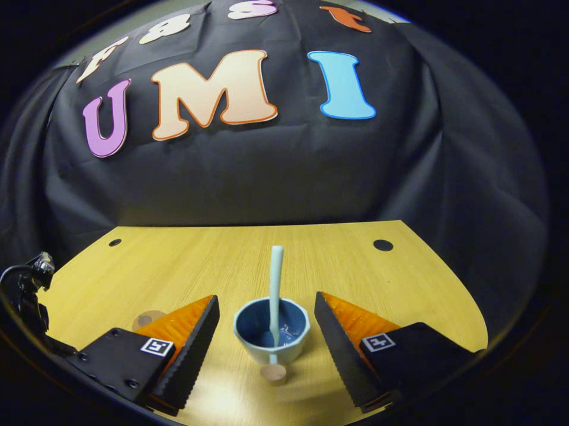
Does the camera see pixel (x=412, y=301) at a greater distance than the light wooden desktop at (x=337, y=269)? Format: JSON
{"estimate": false}

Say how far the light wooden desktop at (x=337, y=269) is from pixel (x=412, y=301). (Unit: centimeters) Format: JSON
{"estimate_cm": 18.0}

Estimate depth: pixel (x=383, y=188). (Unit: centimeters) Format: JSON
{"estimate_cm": 55.2}

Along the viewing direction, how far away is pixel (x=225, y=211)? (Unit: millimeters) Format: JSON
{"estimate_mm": 550}

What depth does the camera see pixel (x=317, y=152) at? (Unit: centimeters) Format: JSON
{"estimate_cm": 48.4}

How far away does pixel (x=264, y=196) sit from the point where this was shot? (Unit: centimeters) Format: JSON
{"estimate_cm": 53.4}

